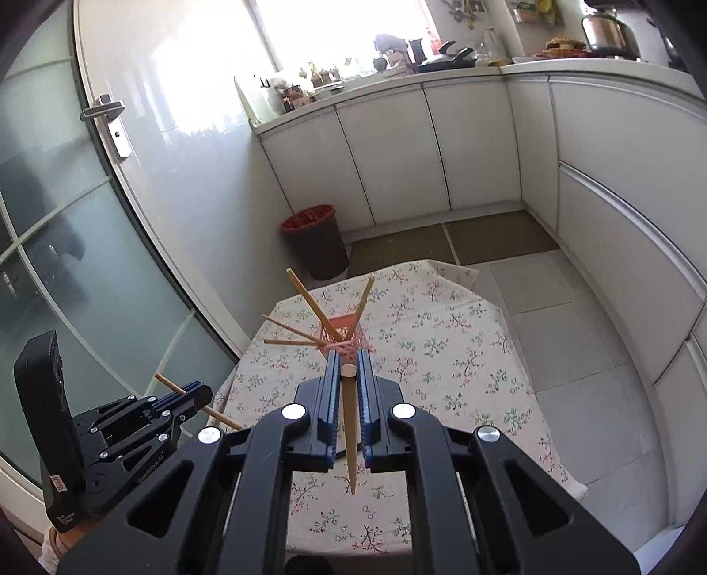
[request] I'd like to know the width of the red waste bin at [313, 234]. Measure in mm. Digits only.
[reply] 227
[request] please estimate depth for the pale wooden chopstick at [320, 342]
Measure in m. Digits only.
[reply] 0.471
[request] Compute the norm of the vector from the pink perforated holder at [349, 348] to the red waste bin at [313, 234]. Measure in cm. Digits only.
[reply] 77.7
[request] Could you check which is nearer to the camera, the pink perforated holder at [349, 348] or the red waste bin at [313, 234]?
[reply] pink perforated holder
